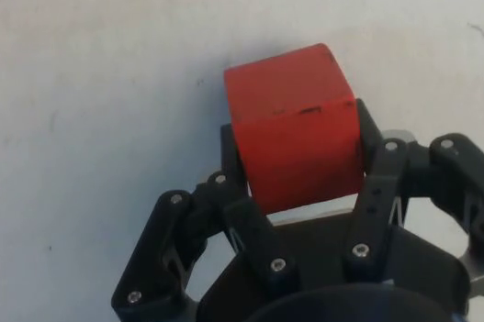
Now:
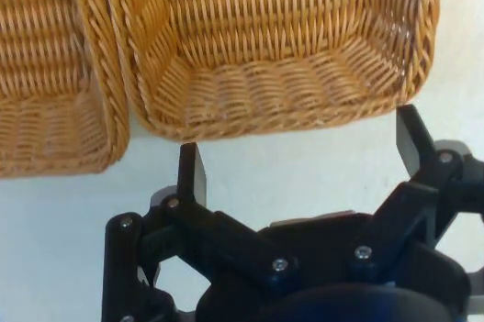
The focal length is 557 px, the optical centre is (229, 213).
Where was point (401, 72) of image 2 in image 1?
out of view
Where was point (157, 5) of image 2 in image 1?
out of view
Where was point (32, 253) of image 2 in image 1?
out of view
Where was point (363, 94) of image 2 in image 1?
out of view
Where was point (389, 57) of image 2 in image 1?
out of view
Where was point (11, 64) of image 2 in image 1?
out of view
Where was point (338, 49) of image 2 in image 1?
out of view
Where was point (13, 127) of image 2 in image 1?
out of view
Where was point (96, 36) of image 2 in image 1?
out of view
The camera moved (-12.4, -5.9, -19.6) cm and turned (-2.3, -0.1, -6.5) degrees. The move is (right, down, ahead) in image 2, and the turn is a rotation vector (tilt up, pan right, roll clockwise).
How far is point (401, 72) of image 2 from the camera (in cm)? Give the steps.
Same point in image 1: out of view, so can't triangulate
Estimated depth ≈ 35.9 cm
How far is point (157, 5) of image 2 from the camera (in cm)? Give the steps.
Same point in image 1: out of view, so can't triangulate
Estimated depth ≈ 35.4 cm
